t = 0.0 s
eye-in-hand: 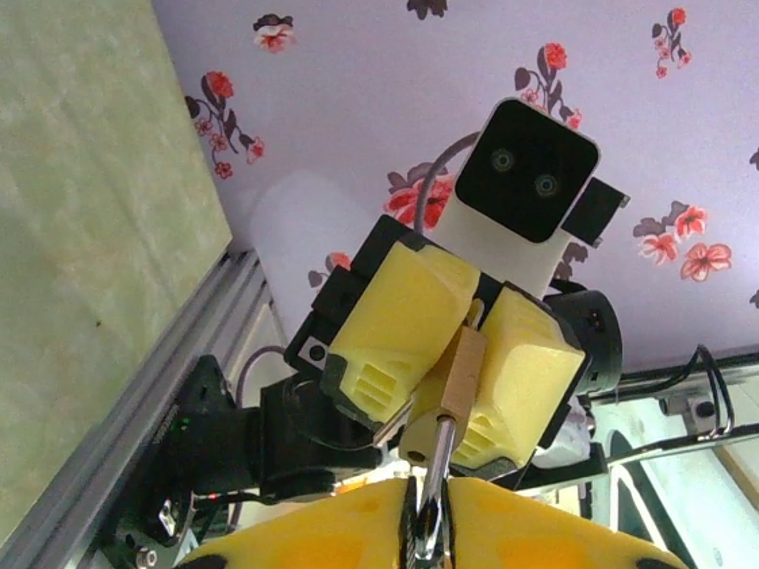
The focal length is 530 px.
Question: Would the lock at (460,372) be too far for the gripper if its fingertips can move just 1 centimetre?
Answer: Yes

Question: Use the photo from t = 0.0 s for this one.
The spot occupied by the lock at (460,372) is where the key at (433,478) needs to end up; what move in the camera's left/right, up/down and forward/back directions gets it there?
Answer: 0.6 centimetres right, then 1.6 centimetres up, then 2.0 centimetres forward

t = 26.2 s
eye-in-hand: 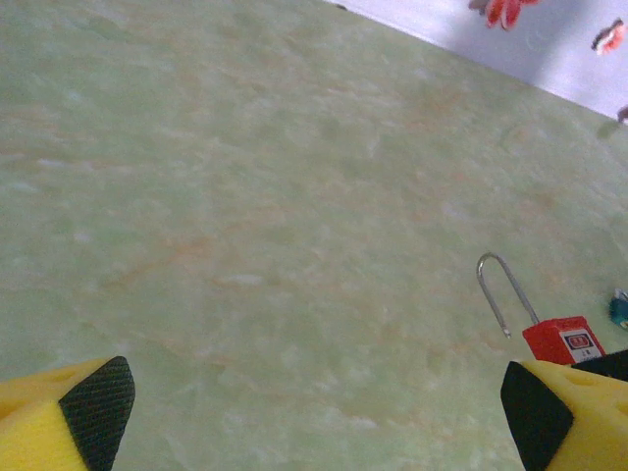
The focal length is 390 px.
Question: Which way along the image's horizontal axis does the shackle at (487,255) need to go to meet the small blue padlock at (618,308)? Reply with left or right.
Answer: Right

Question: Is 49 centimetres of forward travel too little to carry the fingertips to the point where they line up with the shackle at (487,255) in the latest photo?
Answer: No

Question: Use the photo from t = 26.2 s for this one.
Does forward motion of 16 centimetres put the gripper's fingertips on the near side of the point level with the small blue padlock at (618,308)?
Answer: Yes

